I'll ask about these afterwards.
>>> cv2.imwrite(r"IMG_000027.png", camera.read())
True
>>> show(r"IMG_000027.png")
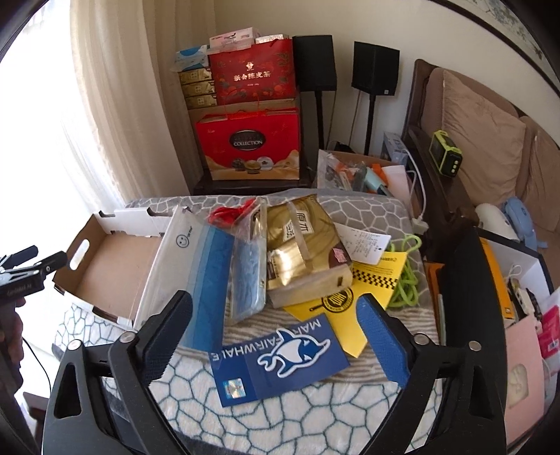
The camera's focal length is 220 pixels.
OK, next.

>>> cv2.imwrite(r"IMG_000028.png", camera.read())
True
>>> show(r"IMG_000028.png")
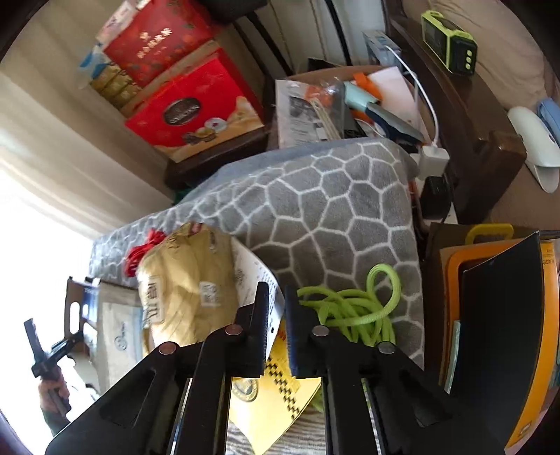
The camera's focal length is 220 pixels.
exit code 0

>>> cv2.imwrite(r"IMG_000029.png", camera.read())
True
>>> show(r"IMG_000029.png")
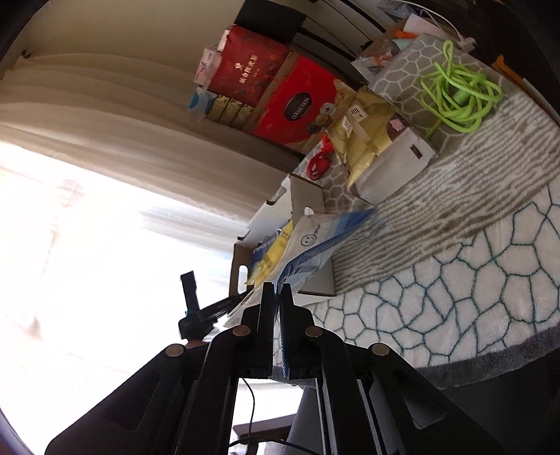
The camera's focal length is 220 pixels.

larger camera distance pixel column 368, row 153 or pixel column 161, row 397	pixel column 368, row 153
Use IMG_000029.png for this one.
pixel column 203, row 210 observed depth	58.2 cm
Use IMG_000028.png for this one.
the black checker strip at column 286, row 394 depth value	10.7 cm
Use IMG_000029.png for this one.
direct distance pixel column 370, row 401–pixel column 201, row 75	90.0 cm
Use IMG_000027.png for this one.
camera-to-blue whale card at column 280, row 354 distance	20.1 cm
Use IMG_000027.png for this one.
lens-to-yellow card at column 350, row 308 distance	22.0 cm
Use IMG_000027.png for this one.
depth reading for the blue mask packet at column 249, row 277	23.7 cm
